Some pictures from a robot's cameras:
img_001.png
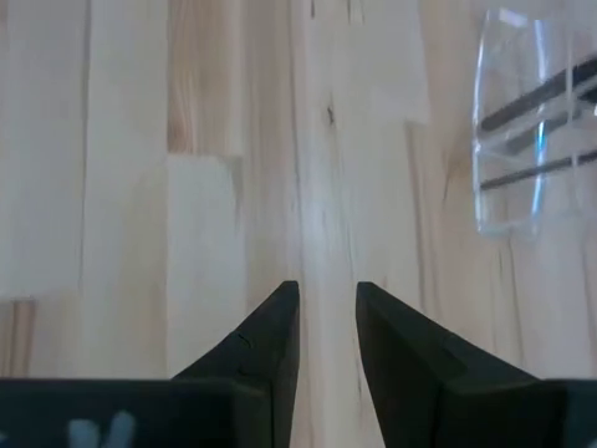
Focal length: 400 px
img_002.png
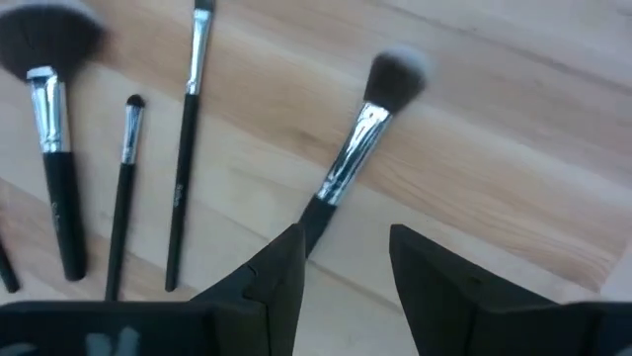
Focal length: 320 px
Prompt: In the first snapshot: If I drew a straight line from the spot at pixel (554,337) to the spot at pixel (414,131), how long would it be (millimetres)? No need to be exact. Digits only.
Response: 169

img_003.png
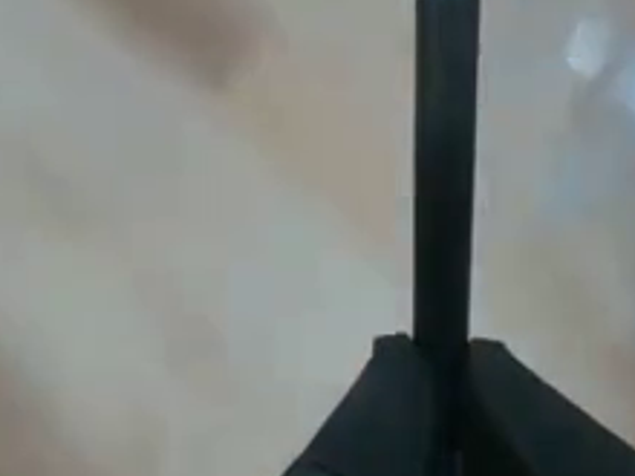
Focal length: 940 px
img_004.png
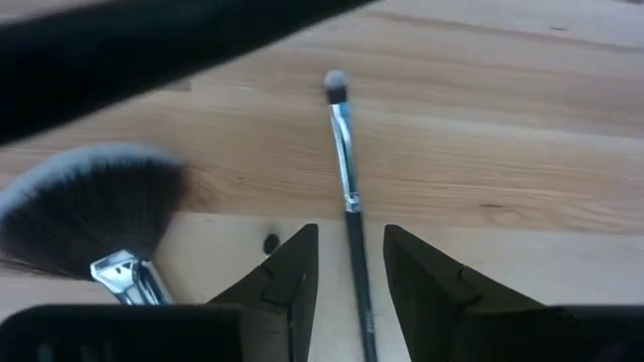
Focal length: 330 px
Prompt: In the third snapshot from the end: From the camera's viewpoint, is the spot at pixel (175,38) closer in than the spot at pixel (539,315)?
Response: no

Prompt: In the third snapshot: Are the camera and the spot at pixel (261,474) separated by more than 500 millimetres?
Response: no

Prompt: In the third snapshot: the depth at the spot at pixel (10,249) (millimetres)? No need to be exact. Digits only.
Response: 272

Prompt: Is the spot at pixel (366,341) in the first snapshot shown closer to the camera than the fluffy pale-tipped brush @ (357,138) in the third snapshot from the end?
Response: yes

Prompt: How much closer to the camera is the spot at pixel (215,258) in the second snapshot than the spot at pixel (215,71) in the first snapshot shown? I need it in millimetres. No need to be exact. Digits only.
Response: 81

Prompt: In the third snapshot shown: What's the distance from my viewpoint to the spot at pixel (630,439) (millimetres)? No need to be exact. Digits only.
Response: 241

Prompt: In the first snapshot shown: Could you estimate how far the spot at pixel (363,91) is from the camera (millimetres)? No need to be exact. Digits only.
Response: 269

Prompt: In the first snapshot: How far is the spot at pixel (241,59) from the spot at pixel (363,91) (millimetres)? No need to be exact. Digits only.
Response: 82

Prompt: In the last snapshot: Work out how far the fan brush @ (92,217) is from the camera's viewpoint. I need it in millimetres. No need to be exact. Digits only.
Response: 117

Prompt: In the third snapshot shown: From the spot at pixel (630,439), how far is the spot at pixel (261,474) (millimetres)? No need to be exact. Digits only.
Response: 96

